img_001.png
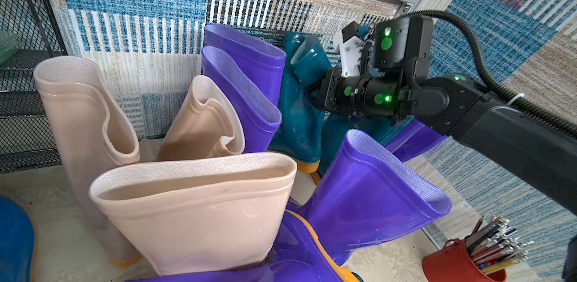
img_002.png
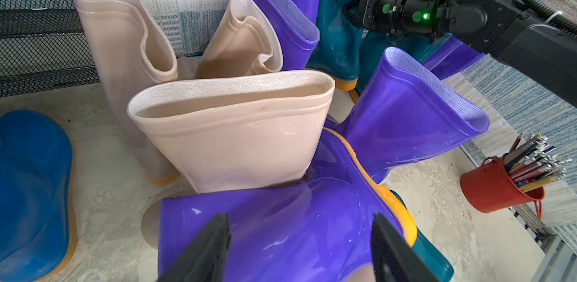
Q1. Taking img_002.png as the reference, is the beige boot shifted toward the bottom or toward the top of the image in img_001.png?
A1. Toward the bottom.

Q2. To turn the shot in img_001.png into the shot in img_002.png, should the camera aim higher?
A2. No.

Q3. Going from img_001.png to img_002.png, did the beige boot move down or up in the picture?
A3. Up.

